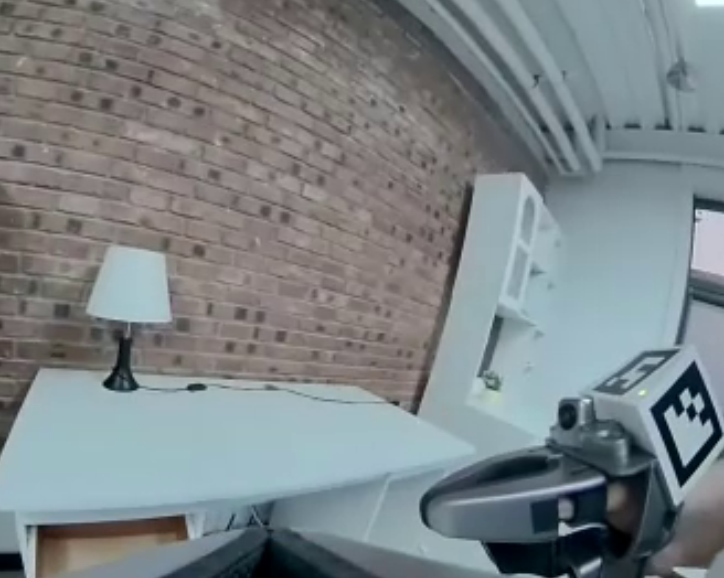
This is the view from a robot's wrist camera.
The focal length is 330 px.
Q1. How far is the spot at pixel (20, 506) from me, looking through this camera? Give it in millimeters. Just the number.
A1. 215

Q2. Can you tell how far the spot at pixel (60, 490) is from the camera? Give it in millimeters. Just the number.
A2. 274

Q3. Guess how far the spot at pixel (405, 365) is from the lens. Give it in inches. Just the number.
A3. 69

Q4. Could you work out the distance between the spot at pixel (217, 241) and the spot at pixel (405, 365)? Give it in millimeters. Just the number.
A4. 1157

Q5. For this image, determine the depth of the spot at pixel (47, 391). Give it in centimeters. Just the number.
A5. 51

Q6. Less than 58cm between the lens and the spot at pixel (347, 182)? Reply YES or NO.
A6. NO

